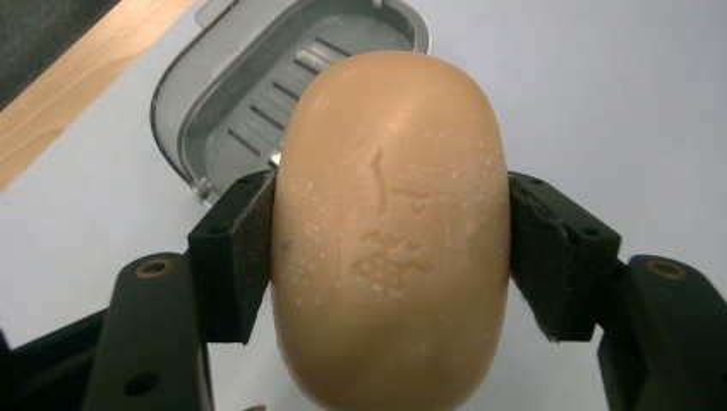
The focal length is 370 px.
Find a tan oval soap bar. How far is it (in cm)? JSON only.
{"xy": [391, 211], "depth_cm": 7.5}
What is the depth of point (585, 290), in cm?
7.3
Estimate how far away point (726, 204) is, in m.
0.193
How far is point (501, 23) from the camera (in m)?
0.222
